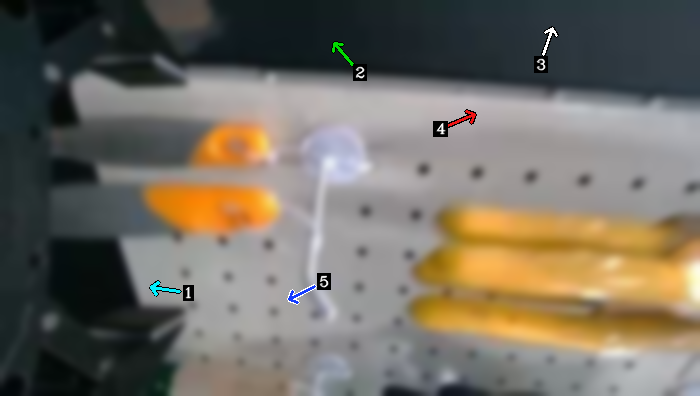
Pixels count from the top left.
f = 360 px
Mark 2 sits 0.203 m from the camera.
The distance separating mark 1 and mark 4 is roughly 0.236 m.
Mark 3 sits 0.191 m from the camera.
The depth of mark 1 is 0.246 m.
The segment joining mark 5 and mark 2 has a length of 0.166 m.
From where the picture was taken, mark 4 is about 0.179 m away.
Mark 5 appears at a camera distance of 0.244 m.
